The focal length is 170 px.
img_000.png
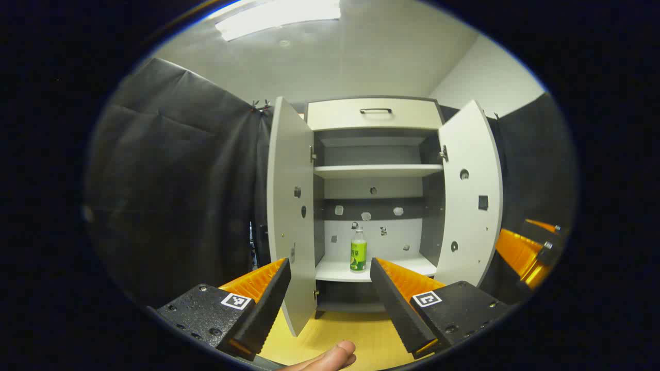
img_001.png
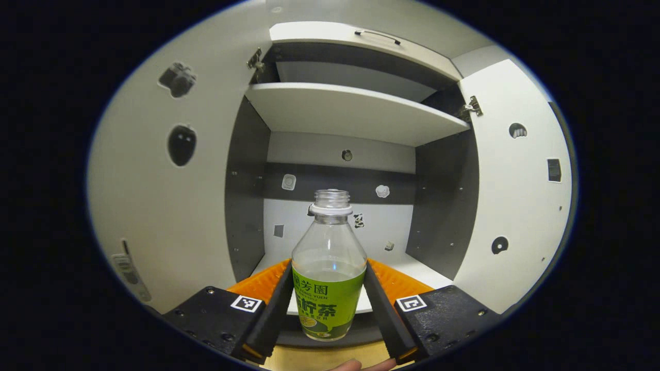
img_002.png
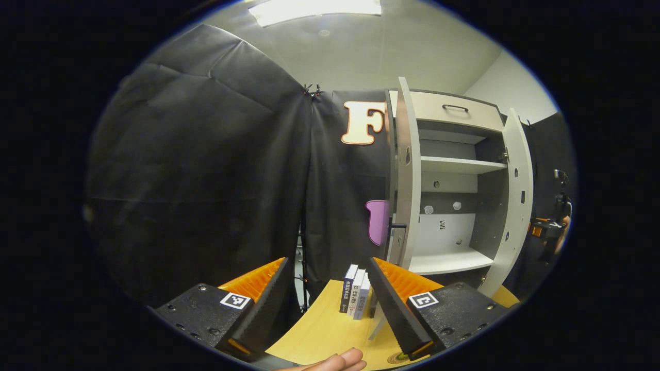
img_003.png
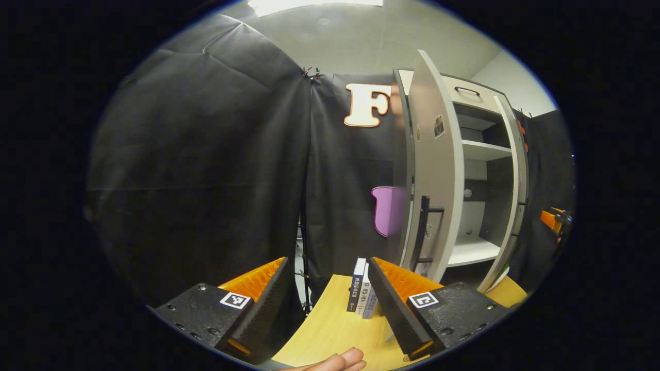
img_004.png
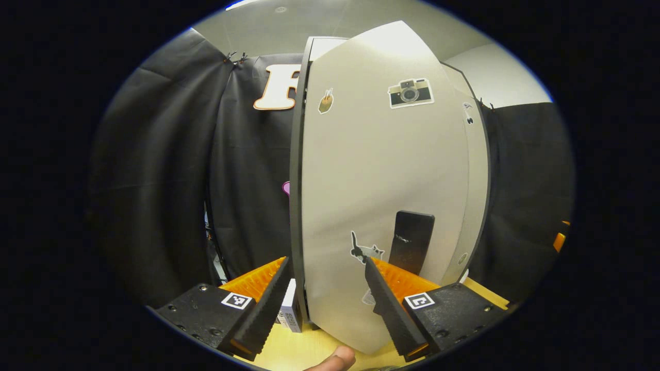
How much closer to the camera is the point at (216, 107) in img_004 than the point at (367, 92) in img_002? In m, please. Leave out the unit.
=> 0.321
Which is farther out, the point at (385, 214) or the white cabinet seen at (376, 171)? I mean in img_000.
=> point at (385, 214)
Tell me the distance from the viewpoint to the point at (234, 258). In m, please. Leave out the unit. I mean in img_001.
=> 0.229
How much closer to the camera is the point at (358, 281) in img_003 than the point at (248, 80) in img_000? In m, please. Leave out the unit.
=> 1.178
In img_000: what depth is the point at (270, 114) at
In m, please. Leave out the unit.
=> 0.951
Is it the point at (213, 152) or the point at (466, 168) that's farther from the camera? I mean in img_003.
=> point at (466, 168)
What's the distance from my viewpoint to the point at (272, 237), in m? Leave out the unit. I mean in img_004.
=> 0.662
